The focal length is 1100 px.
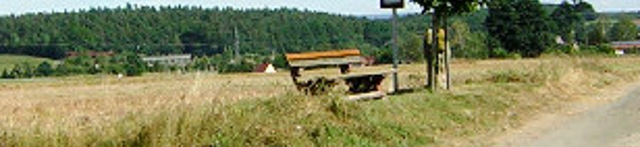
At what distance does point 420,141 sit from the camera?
518 inches

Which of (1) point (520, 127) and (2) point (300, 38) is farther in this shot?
(2) point (300, 38)

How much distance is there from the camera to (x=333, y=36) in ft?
232

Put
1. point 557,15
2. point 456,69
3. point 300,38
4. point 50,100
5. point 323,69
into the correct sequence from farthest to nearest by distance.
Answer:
point 300,38
point 557,15
point 456,69
point 50,100
point 323,69

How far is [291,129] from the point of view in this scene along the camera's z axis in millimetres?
12465

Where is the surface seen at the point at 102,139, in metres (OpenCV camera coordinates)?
(-2.26, 0.69, 11.32)

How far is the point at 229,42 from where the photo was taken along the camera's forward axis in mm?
78173

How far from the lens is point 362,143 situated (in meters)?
12.6

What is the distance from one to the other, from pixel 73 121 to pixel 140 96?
28.8 ft

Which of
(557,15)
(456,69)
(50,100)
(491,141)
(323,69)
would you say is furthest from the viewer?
(557,15)

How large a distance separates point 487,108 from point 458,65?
70.4 ft

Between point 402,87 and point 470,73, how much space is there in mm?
7599

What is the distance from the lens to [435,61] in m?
17.9

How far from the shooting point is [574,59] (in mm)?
29602

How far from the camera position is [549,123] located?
51.3 ft

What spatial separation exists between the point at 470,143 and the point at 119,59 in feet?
203

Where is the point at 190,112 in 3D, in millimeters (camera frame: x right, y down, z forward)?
(-1433, 435, 12045)

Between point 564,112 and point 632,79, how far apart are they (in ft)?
30.2

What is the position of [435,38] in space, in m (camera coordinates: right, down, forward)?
(1.86, -0.57, 17.81)

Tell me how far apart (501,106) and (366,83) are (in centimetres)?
213

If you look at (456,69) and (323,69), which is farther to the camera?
(456,69)

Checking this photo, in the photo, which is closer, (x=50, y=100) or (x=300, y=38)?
(x=50, y=100)

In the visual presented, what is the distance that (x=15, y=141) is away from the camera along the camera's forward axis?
11174mm
